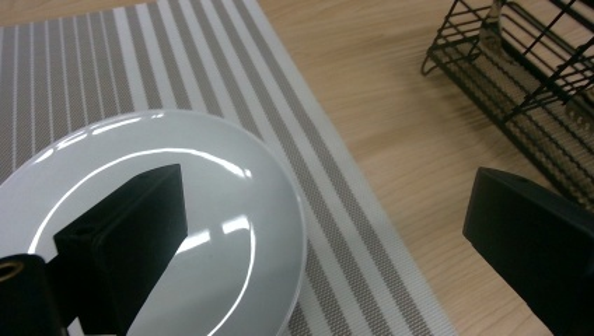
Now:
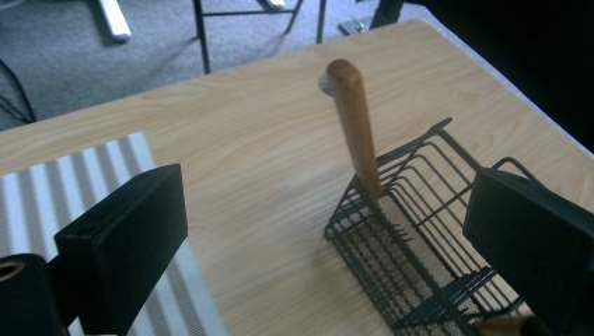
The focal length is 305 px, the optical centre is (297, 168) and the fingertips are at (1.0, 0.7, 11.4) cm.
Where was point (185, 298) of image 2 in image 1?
[292, 97]
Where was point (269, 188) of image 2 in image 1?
[367, 34]
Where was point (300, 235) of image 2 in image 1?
[398, 69]
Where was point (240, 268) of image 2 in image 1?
[342, 85]
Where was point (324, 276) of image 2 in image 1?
[422, 100]
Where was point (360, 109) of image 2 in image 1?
out of view
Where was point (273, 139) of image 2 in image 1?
[368, 1]
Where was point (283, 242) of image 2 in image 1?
[382, 72]
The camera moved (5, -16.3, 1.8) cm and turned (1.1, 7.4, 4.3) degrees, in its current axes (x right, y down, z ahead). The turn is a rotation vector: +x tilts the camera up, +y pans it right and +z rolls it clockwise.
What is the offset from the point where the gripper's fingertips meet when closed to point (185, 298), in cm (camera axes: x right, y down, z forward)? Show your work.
Match in image 1: (292, 97)
Lens distortion: small
With the camera's turn undone = (292, 97) rotated by (-1.1, -7.4, -4.3) degrees = (247, 104)
Parallax in y = 104 - 298 = -194 px
Pixels from centre = 104 - 168 = -64 px
Depth = (focal length · move down - pixels from centre · move ahead) / parallax = (305 · (-16.3) - (-64) · 1.8) / (-194) = (-4971.5 - (-115.2)) / (-194) = -4856.3 / (-194) = 25.0 cm
Right of the camera = (x - centre x) · depth / focal length = (185 - 297) · 25.0 / 305 = -9.2 cm
Down from the camera = (y - centre y) · depth / focal length = (298 - 168) · 25.0 / 305 = 10.7 cm
Offset = (right, down, depth) - fingertips = (-9.2, 10.7, 25.0) - (1.0, 0.7, 11.4) = (-10.2, 10.0, 13.6) cm
Would closing now pinch that exact spot? no
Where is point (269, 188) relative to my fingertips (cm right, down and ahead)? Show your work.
Match in image 1: (367, 34)
Lens distortion: small
With the camera's turn undone = (367, 34) rotated by (-1.1, -7.4, -4.3) degrees = (316, 40)
Parallax in y = 40 - 188 = -148 px
Pixels from centre = 40 - 168 = -128 px
Depth = (focal length · move down - pixels from centre · move ahead) / parallax = (305 · (-16.3) - (-128) · 1.8) / (-148) = (-4971.5 - (-230.4)) / (-148) = -4741.1 / (-148) = 32.0 cm
Right of the camera = (x - centre x) · depth / focal length = (269 - 297) · 32.0 / 305 = -2.9 cm
Down from the camera = (y - centre y) · depth / focal length = (188 - 168) · 32.0 / 305 = 2.1 cm
Offset = (right, down, depth) - fingertips = (-2.9, 2.1, 32.0) - (1.0, 0.7, 11.4) = (-3.9, 1.4, 20.6) cm
Would closing now pinch that exact spot? no
